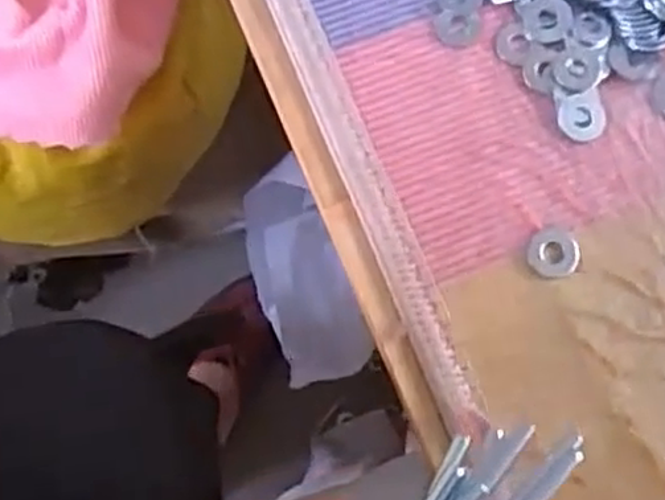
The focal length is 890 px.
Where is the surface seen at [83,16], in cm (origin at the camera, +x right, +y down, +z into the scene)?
(-11.0, -10.5, 40.9)

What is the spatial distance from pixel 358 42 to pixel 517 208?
91 millimetres

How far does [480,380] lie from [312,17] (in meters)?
0.16

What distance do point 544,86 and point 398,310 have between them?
0.10m

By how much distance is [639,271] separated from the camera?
0.32 meters

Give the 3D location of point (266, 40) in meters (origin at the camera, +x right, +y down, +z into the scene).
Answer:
(-0.026, -0.084, 0.359)

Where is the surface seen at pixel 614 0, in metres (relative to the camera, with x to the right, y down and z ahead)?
(0.112, -0.099, 0.339)

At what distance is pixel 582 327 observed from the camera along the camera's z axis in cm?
31.1

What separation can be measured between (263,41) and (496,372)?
0.16m

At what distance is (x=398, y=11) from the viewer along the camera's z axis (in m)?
0.35

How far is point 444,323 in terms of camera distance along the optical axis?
12.31 inches

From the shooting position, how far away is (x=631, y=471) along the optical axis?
29.6 centimetres

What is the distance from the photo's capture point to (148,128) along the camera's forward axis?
1.516ft

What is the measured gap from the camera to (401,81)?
1.118 feet

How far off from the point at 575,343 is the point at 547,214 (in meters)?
0.05

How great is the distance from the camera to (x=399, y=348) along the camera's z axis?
1.037 ft

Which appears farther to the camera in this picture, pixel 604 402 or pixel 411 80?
pixel 411 80

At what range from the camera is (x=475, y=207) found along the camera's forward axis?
32.5 cm

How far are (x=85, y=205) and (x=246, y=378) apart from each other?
288mm
